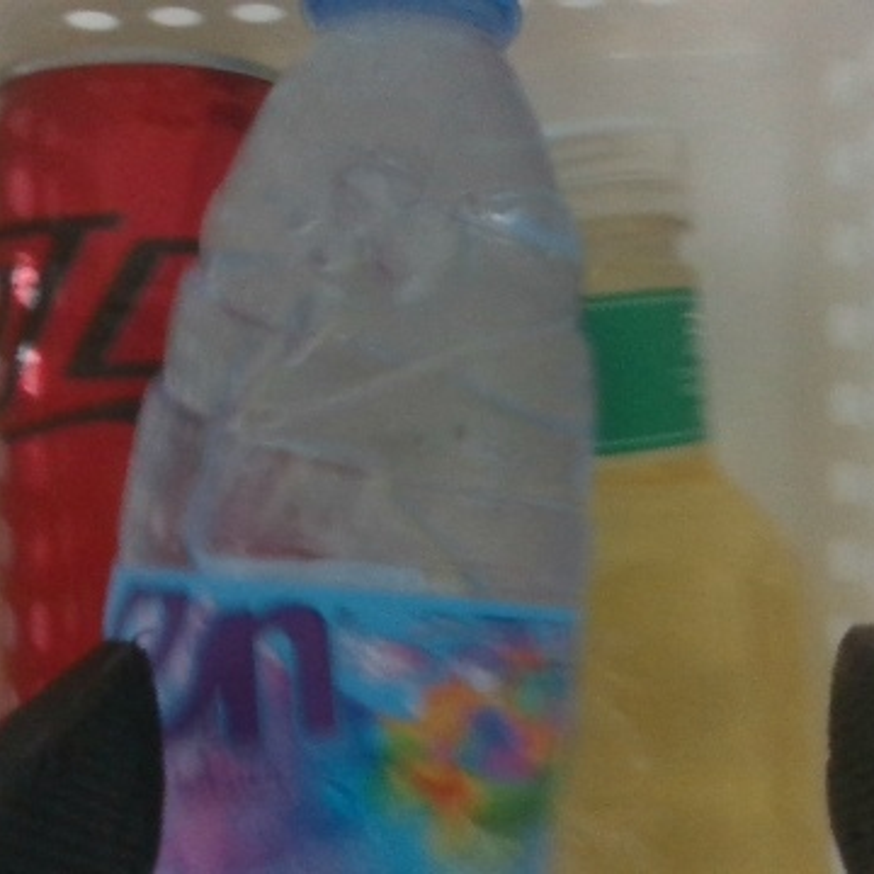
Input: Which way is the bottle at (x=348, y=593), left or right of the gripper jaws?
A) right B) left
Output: B)
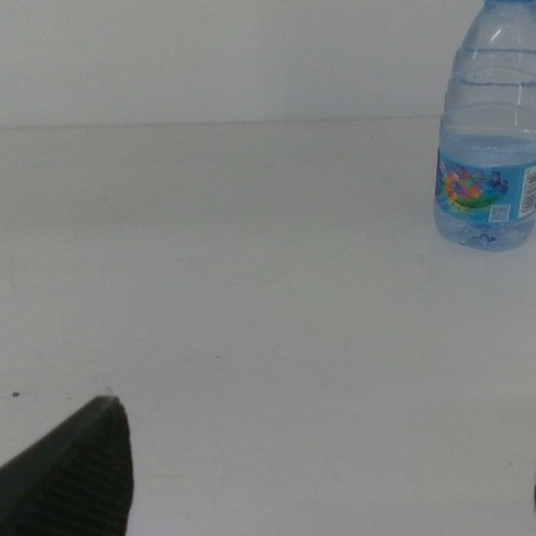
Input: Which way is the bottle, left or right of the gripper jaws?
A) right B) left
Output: A)
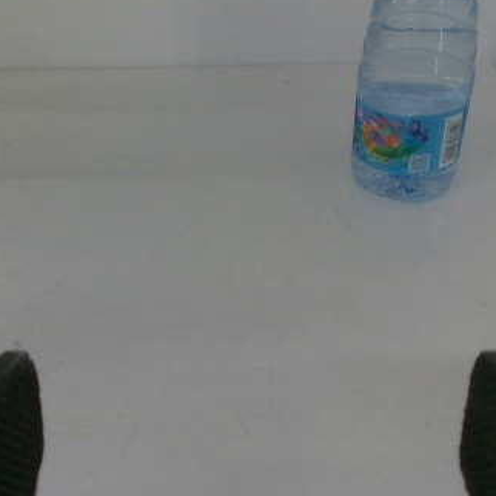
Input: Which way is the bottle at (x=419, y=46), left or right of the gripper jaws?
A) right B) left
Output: A)
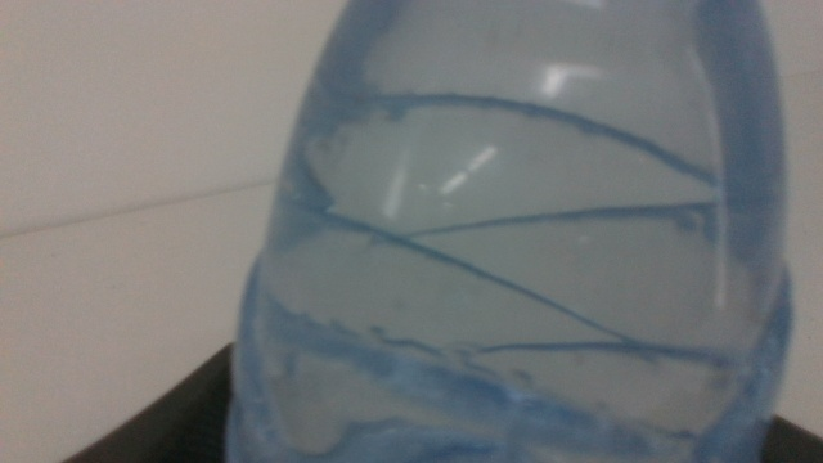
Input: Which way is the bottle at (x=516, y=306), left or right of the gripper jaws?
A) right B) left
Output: A)
